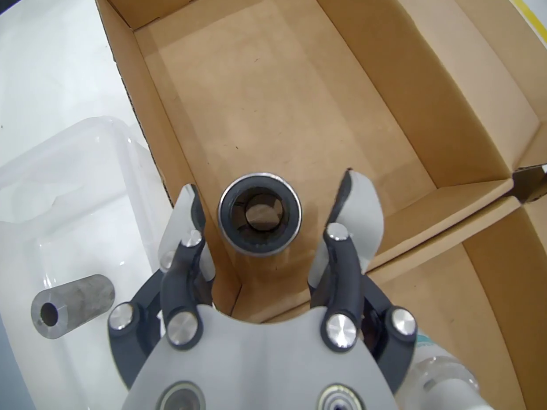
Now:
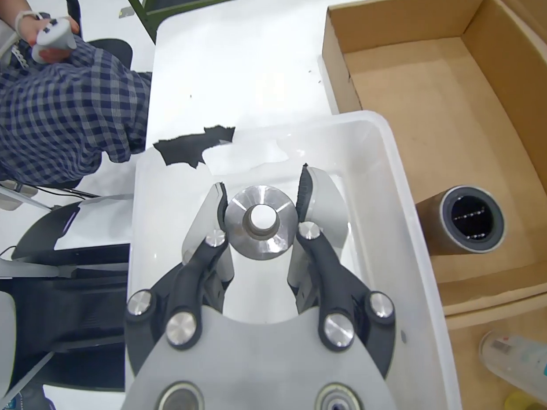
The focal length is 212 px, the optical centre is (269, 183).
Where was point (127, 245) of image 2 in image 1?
hidden
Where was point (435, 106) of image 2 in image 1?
[264, 61]
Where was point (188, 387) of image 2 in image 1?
on the gripper
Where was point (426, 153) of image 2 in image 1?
[259, 123]
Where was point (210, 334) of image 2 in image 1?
on the gripper
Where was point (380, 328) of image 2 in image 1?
on the gripper
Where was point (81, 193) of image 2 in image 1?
out of view
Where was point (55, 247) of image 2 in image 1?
out of view
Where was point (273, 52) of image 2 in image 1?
[77, 42]
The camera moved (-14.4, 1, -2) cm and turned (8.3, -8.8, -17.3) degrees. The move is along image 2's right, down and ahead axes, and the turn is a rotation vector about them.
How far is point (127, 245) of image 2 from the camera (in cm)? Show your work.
Same point in image 1: hidden, so can't triangulate
Depth by eye ≈ 49.9 cm
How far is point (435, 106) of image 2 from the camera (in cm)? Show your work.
Same point in image 1: (264, 61)
Lens distortion: too large to triangulate
Depth by eye ≈ 24.8 cm
